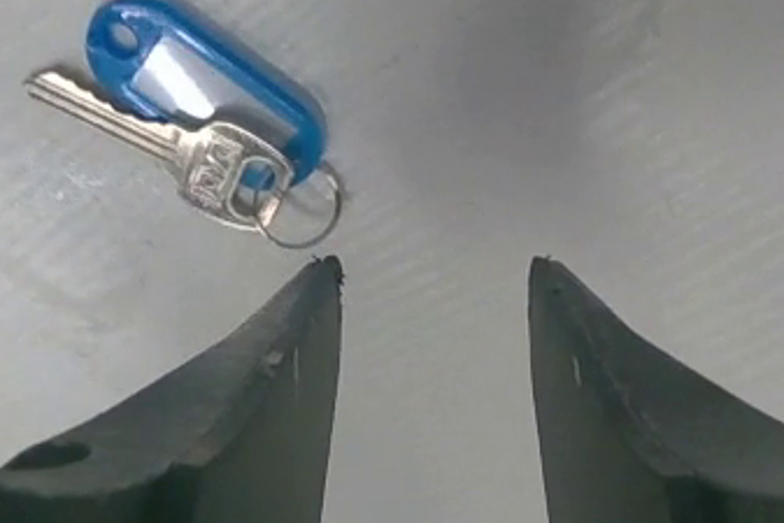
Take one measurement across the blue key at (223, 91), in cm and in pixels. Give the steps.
True size ≈ 4.8 cm
Edges: (89, 24), (324, 142)
Apparent size = √((324 - 89)² + (142 - 24)²) = 263 px
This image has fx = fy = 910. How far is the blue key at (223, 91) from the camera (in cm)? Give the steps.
Depth = focal length × true size / apparent size = 910 × 4.8 / 263 = 16.6 cm
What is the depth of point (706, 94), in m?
0.172
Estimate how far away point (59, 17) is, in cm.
16.7
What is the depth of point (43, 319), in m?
0.197
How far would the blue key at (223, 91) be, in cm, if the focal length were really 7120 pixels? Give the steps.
Depth = focal length × true size / apparent size = 7120 × 4.8 / 263 = 129.9 cm
